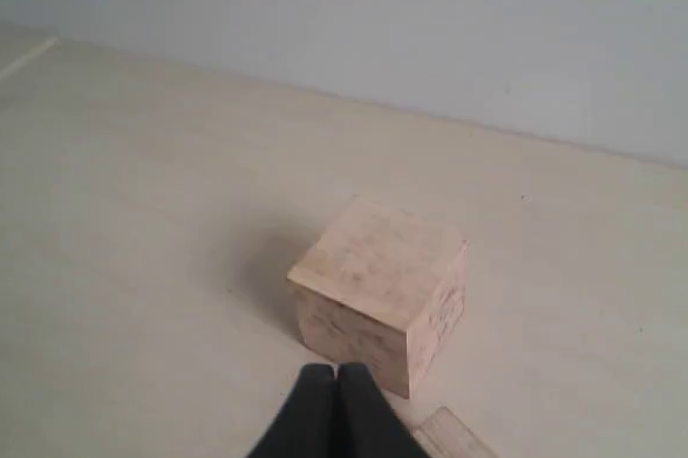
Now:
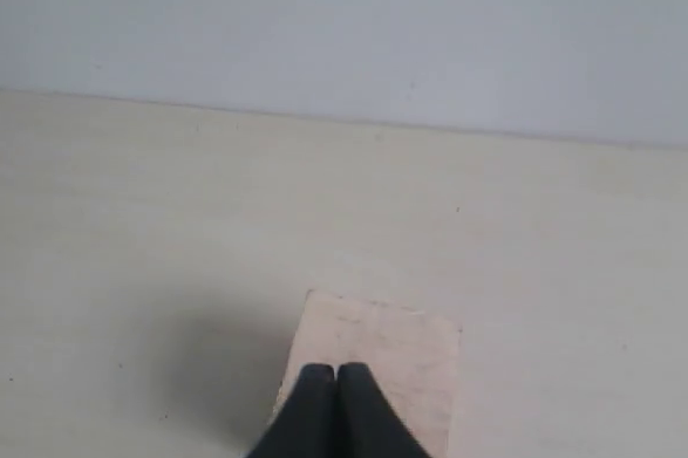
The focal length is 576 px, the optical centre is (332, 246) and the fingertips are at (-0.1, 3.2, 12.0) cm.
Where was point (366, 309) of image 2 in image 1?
[393, 213]
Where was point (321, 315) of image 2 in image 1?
[358, 212]
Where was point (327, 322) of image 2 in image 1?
[360, 216]
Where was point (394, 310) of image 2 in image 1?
[416, 219]
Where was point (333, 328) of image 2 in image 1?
[362, 220]
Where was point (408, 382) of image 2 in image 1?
[406, 263]
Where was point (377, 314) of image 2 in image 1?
[401, 218]
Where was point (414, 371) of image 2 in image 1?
[414, 258]
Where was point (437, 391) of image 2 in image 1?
[427, 273]
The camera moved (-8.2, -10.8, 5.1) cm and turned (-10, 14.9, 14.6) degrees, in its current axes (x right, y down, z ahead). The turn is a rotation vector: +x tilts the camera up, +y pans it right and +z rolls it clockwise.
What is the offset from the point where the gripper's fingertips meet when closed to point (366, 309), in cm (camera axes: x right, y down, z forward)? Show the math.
Same point in image 1: (393, 213)
Lens distortion: small
With the camera's turn undone = (393, 213) rotated by (10, -14.9, -14.6) degrees = (219, 114)
Shift in y = 114 - 309 = -195 px
Pixels from centre = 114 - 246 = -132 px
Depth = (focal length * move down - pixels from centre * move ahead) / shift = (576 * (-10.8) - (-132) * 5.1) / (-195) = (-6220.8 - (-673.2)) / (-195) = -5547.6 / (-195) = 28.4 cm
Right of the camera = (x - centre x) * depth / focal length = (366 - 332) * 28.4 / 576 = 1.7 cm
Down from the camera = (y - centre y) * depth / focal length = (309 - 246) * 28.4 / 576 = 3.1 cm
From the fingertips = (right, down, depth) - fingertips = (1.7, 3.1, 28.4) - (-0.1, 3.2, 12.0) = (1.8, -0.1, 16.4) cm
Between the fingers? no
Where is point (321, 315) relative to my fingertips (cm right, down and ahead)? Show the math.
Same point in image 1: (358, 212)
Lens distortion: small
With the camera's turn undone = (358, 212) rotated by (10, -14.9, -14.6) degrees = (183, 121)
Shift in y = 121 - 315 = -194 px
Pixels from centre = 121 - 246 = -125 px
Depth = (focal length * move down - pixels from centre * move ahead) / shift = (576 * (-10.8) - (-125) * 5.1) / (-194) = (-6220.8 - (-637.5)) / (-194) = -5583.3 / (-194) = 28.8 cm
Right of the camera = (x - centre x) * depth / focal length = (321 - 332) * 28.8 / 576 = -0.6 cm
Down from the camera = (y - centre y) * depth / focal length = (315 - 246) * 28.8 / 576 = 3.5 cm
From the fingertips = (right, down, depth) - fingertips = (-0.6, 3.5, 28.8) - (-0.1, 3.2, 12.0) = (-0.5, 0.3, 16.8) cm
Between the fingers? no
